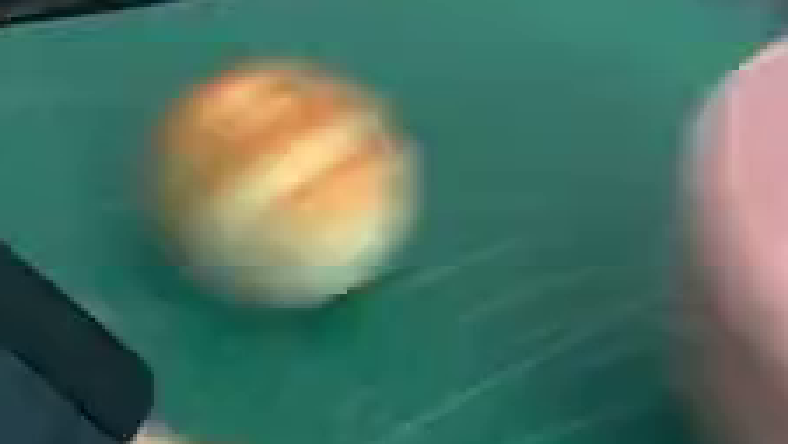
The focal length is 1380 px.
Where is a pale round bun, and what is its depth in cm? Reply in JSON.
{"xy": [285, 169], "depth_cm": 39.4}
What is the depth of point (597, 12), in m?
0.565
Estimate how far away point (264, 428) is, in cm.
38.3
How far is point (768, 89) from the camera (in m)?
0.417
